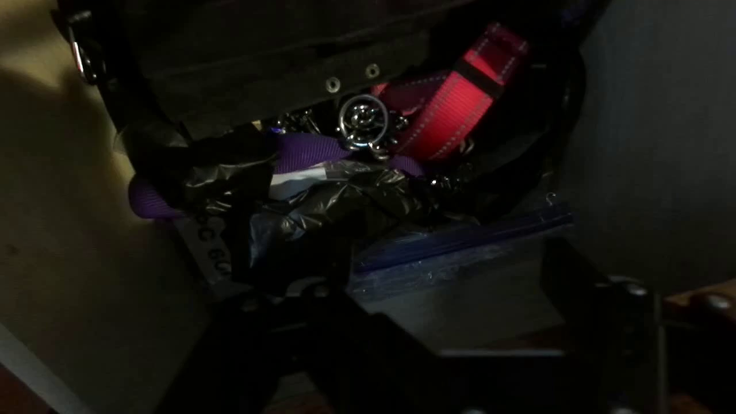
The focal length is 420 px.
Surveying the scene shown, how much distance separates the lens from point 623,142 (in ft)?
0.753

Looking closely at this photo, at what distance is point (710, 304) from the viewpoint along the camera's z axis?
11.0 cm

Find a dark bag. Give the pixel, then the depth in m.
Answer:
[276,63], 0.205 m

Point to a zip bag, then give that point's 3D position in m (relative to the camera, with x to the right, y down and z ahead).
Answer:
[459, 244], at (0.066, 0.026, 0.309)

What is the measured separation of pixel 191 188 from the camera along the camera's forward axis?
8.53 inches

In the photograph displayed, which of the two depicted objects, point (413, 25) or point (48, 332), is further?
point (413, 25)

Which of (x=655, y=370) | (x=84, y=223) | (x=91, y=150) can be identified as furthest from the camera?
(x=91, y=150)

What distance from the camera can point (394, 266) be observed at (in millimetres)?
308

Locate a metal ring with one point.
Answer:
(364, 121)

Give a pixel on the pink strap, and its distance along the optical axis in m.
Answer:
(451, 118), 0.222 m

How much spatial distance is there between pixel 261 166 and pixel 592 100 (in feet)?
0.642

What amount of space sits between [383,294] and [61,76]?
232 mm

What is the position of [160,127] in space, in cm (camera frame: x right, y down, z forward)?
(-11.2, -4.4, 22.7)

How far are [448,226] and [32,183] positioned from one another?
23.9 cm

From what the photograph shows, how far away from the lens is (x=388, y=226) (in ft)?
0.880

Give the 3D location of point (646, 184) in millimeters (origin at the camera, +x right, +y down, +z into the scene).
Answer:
(143, -13, 218)

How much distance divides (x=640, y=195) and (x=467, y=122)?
100 mm

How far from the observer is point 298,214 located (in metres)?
0.242

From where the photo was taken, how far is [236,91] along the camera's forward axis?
0.214m

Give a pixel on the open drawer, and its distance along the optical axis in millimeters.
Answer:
(649, 132), 207 millimeters

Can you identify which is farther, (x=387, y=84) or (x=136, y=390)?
(x=387, y=84)

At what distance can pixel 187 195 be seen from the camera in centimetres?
22.0
